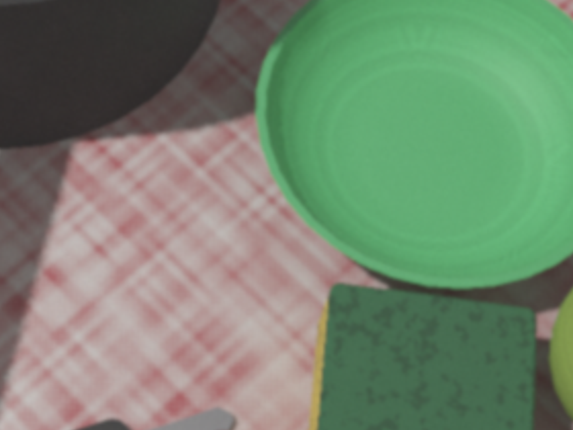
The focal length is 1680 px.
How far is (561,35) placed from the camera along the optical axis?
583mm

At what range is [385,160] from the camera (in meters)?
0.578

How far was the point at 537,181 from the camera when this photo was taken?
57.8 centimetres

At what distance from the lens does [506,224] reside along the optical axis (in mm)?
570

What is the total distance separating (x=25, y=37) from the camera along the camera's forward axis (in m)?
0.501

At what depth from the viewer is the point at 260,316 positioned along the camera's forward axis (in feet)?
1.811
